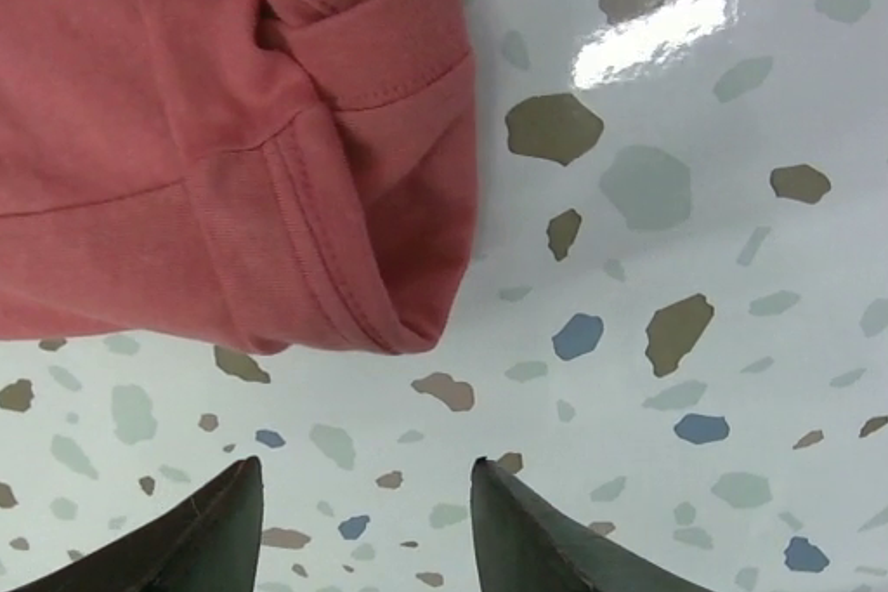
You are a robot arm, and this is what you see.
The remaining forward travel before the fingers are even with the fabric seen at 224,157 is 0.05 meters.
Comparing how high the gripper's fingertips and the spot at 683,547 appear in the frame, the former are higher.
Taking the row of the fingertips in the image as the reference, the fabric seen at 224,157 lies above it.
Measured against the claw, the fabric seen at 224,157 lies left.
